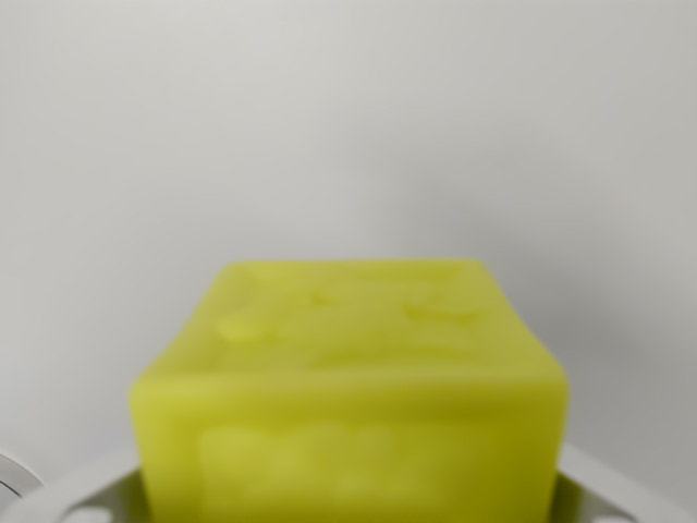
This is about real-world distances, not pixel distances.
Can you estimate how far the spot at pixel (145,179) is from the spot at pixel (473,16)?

21.2 cm.

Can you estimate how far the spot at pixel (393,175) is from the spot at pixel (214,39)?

12.8 cm.

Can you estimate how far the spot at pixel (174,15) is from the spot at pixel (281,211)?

12.3 cm.

